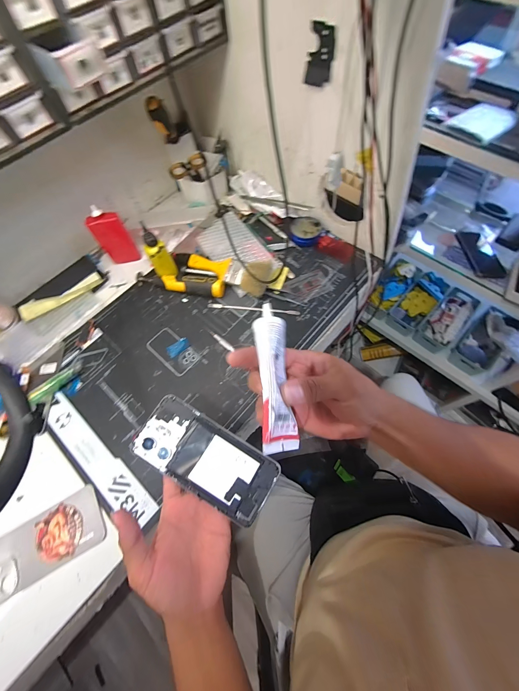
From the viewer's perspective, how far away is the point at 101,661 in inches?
32.12

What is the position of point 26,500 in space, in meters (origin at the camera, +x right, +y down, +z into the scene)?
(-0.325, 0.216, 0.384)

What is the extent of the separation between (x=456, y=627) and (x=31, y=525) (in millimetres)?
469

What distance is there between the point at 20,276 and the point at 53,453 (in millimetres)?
325

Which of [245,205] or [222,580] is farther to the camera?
[245,205]

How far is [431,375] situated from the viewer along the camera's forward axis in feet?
3.584

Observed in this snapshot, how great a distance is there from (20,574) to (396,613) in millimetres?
427

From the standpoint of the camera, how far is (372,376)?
1200mm

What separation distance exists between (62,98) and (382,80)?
35.8 centimetres

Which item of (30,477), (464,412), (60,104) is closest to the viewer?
(60,104)

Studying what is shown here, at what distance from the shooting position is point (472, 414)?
3.328ft

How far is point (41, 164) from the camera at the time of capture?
0.455 metres

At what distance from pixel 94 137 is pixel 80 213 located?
134 mm

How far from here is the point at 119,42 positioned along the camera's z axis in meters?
0.331

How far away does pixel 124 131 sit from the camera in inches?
19.98

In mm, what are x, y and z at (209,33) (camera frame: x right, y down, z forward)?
(-70, -442, 389)

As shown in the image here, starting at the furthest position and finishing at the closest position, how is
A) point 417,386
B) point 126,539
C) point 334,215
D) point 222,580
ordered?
point 417,386, point 334,215, point 222,580, point 126,539

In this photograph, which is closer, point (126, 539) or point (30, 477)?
point (126, 539)

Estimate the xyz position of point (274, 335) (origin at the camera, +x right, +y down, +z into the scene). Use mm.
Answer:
(13, -9, 236)

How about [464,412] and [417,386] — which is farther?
[464,412]

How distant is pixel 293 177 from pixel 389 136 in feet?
0.758

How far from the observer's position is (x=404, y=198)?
0.417 meters

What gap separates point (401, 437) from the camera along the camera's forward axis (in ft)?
0.939
